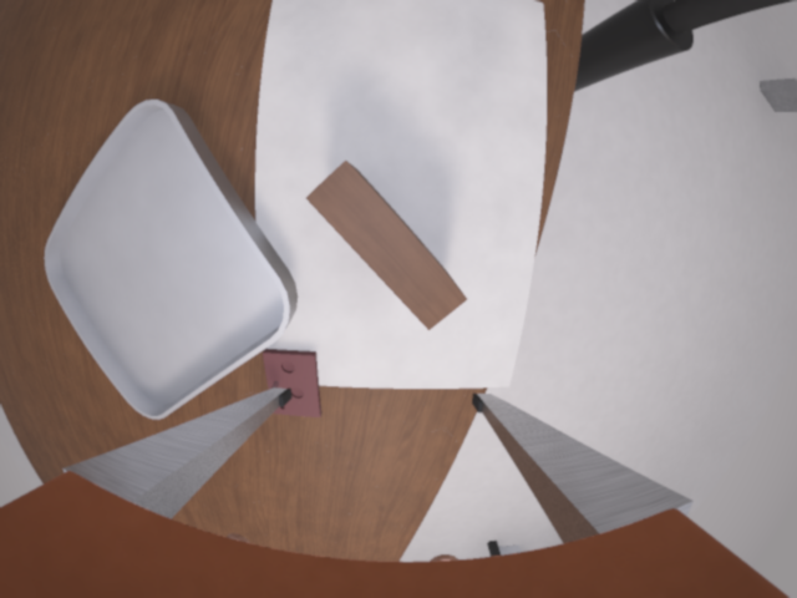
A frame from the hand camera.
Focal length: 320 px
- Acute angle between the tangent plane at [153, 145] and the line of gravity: 90°
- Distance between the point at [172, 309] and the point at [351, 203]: 10.2 inches
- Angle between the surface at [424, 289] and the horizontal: 0°
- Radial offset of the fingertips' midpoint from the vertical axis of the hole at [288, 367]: 4.9 inches
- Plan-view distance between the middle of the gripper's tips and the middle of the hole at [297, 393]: 5.6 inches
